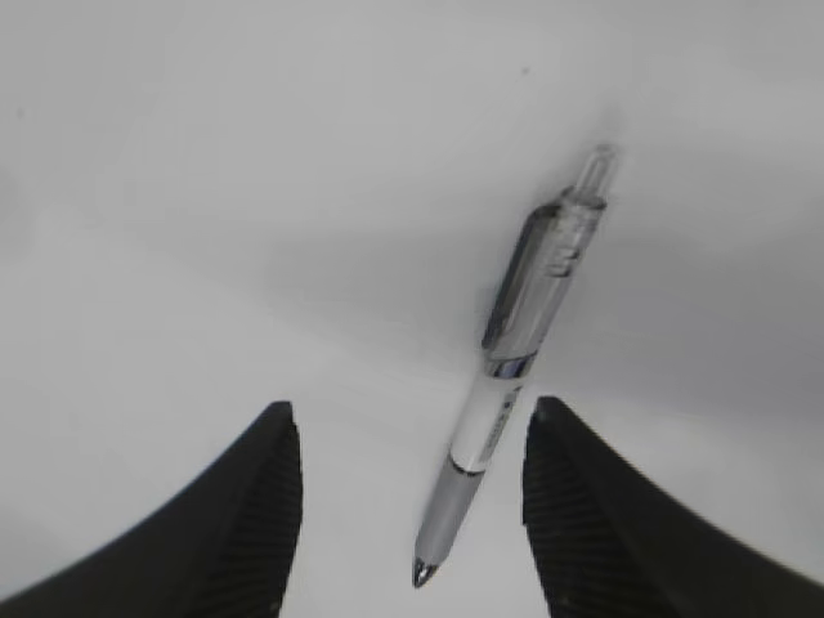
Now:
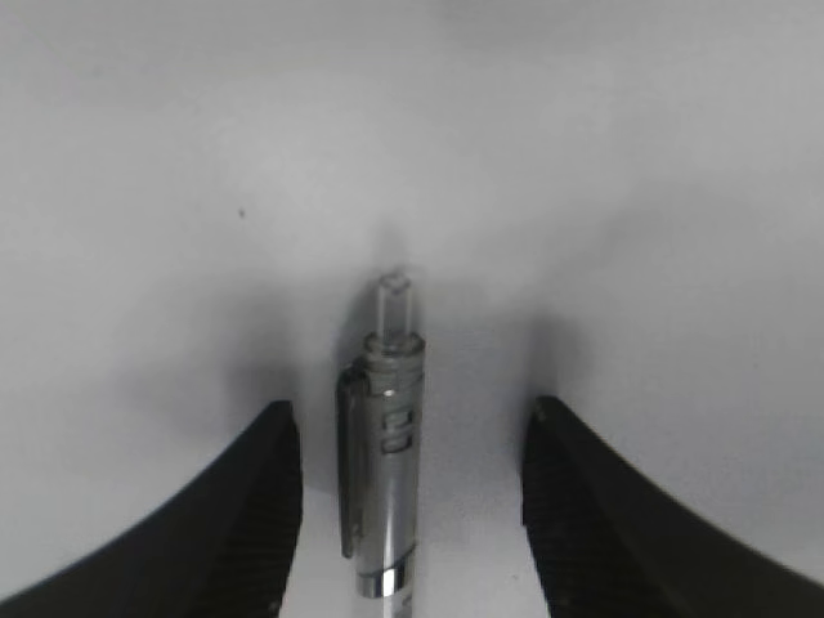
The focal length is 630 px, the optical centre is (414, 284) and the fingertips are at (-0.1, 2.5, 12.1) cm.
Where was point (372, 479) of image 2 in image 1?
[530, 292]
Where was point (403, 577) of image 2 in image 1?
[521, 370]
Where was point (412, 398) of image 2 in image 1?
[582, 241]
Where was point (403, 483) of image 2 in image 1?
[551, 301]
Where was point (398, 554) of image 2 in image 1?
[525, 352]
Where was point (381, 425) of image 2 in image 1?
[553, 253]
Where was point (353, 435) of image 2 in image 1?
[527, 254]
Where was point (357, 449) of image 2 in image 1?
[526, 266]
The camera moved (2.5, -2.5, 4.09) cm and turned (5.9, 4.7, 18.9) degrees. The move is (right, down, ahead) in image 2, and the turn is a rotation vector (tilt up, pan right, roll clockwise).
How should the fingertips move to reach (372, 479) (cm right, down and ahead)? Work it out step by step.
Same point in image 1: (530, 292)
Lens distortion: small
With the camera's turn undone = (530, 292) rotated by (-5.9, -4.7, -18.9) degrees = (485, 326)
Parallax in y = 326 - 479 = -153 px
Pixels from centre = 326 - 284 = 42 px
Depth = (focal length × move down - pixels from centre × move ahead) / parallax = (630 × (-2.5) - 42 × 4.09) / (-153) = (-1575 - 171.78) / (-153) = -1746.78 / (-153) = 11.4 cm
Right of the camera = (x - centre x) × depth / focal length = (372 - 414) × 11.4 / 630 = -0.8 cm
Down from the camera = (y - centre y) × depth / focal length = (479 - 284) × 11.4 / 630 = 3.5 cm
Offset = (right, down, depth) - fingertips = (-0.8, 3.5, 11.4) - (-0.1, 2.5, 12.1) = (-0.7, 1.0, -0.7) cm
Would closing now pinch that exact spot? yes
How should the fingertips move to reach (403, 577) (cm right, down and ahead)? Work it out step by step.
Same point in image 1: (521, 370)
Lens distortion: small
With the camera's turn undone = (521, 370) rotated by (-5.9, -4.7, -18.9) degrees = (503, 403)
Parallax in y = 403 - 577 = -174 px
Pixels from centre = 403 - 284 = 119 px
Depth = (focal length × move down - pixels from centre × move ahead) / parallax = (630 × (-2.5) - 119 × 4.09) / (-174) = (-1575 - 486.71) / (-174) = -2061.71 / (-174) = 11.8 cm
Right of the camera = (x - centre x) × depth / focal length = (403 - 414) × 11.8 / 630 = -0.2 cm
Down from the camera = (y - centre y) × depth / focal length = (577 - 284) × 11.8 / 630 = 5.5 cm
Offset = (right, down, depth) - fingertips = (-0.2, 5.5, 11.8) - (-0.1, 2.5, 12.1) = (-0.1, 3.0, -0.3) cm
Would closing now pinch that exact spot? no
